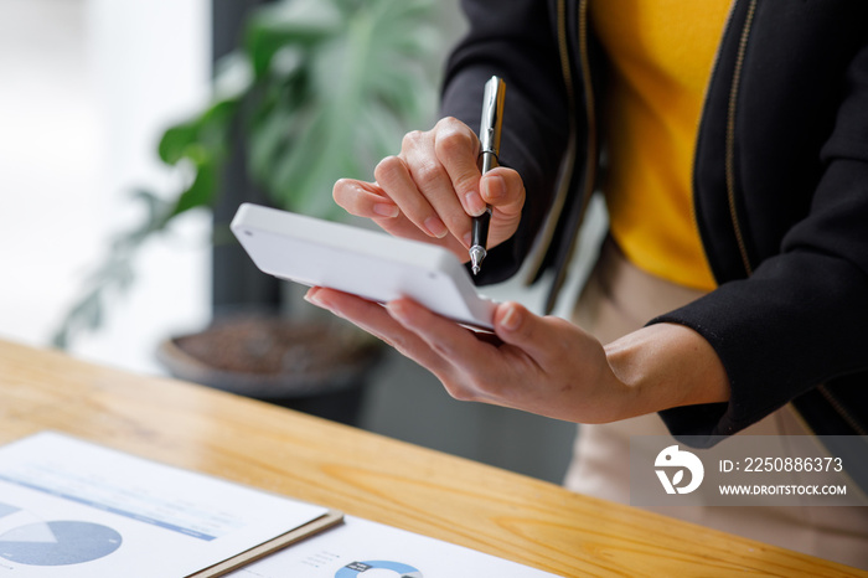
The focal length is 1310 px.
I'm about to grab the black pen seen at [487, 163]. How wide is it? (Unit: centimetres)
1.1 cm
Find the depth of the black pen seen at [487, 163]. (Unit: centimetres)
84.0 cm
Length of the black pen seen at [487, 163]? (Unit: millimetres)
130 mm
